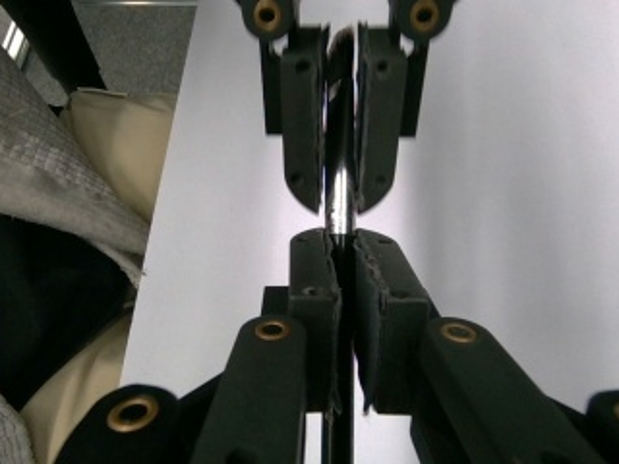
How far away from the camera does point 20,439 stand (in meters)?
0.29

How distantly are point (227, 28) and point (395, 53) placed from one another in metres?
0.23

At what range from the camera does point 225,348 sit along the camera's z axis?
0.693ft

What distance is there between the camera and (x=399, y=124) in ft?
0.31

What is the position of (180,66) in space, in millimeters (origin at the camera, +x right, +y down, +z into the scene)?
(-351, -452, 1134)

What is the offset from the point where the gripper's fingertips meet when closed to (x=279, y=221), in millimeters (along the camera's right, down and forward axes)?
(-22, -12, 118)

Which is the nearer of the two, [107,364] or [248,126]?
[248,126]

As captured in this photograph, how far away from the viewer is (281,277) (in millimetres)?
220

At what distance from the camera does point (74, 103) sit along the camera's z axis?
389mm

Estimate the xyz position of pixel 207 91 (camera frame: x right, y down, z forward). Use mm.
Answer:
(-64, -88, 262)

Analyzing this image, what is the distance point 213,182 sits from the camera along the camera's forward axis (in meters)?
0.24

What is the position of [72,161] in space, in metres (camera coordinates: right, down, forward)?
(-0.185, -0.055, 0.322)

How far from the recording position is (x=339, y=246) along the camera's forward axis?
9.9cm

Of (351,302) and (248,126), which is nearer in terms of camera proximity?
(351,302)

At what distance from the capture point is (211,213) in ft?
0.77

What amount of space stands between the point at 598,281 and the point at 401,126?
0.17 m

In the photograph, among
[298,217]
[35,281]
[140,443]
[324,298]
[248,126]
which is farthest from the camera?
[35,281]

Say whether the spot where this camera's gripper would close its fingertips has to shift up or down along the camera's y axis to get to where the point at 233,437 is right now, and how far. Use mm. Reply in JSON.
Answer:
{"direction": "down", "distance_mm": 18}

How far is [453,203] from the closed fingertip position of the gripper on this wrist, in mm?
135

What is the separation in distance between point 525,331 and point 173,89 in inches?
43.68

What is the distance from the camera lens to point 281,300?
8.7 centimetres

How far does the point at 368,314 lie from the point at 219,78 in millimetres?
226

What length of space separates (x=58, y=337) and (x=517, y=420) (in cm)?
33.7

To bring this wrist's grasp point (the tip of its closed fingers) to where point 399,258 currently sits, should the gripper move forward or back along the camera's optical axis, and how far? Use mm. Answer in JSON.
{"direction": "back", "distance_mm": 23}

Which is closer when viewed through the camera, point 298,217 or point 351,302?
point 351,302

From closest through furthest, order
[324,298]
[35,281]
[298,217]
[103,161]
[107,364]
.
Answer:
1. [324,298]
2. [298,217]
3. [35,281]
4. [107,364]
5. [103,161]

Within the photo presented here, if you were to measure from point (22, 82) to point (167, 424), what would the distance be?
35.0 cm
